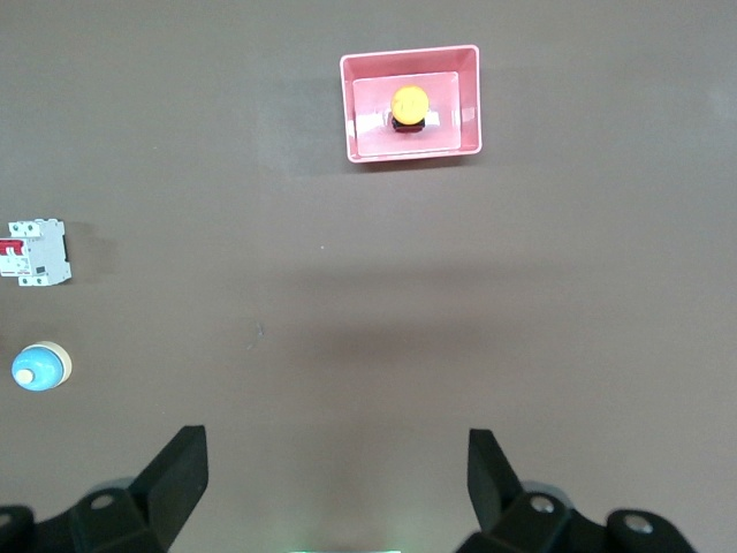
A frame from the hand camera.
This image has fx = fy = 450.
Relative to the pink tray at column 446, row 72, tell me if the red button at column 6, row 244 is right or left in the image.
left
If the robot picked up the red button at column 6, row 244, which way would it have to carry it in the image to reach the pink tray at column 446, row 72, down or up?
up
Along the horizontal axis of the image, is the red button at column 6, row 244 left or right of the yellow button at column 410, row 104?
left
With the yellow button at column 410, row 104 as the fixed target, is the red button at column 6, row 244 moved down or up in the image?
up
